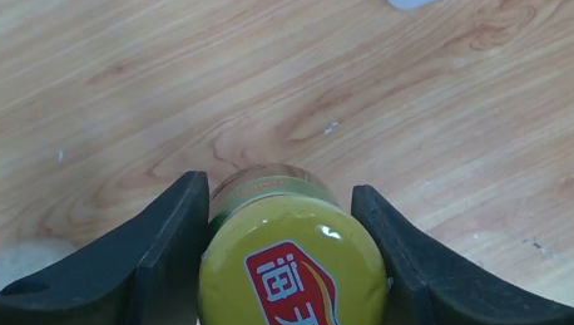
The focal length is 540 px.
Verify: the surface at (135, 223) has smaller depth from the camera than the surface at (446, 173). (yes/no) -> Yes.
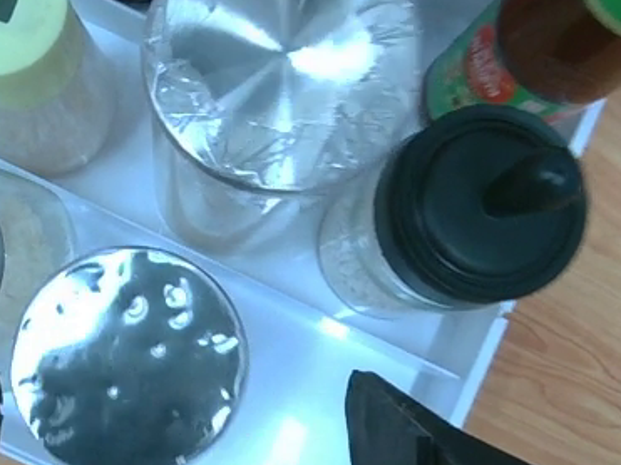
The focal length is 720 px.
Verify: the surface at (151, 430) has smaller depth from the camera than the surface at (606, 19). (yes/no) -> Yes.
